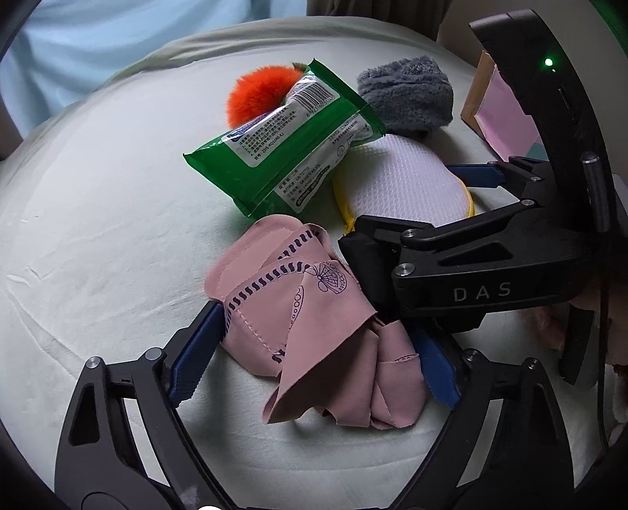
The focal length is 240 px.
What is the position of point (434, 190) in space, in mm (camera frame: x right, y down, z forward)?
(91, -42, 158)

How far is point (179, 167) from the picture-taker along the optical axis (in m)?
0.17

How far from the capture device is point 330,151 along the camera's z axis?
0.473ft

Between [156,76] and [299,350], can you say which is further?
[156,76]

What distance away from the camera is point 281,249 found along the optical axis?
10.6cm

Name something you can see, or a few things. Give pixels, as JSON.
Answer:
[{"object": "bed", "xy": [98, 235]}]

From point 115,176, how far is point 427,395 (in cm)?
28.6

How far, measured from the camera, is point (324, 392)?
0.08 m

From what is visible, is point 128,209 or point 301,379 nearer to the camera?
point 301,379

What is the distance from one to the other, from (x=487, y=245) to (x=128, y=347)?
0.557 ft

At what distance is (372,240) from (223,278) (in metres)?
0.08

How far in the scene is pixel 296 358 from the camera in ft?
0.24

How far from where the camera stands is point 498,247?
65mm

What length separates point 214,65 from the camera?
327 millimetres

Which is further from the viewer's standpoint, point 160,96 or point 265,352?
point 160,96

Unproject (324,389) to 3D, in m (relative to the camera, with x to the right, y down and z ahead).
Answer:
(0.005, 0.052, 0.078)

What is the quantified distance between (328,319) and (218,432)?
0.250ft

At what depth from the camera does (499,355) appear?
0.10 m
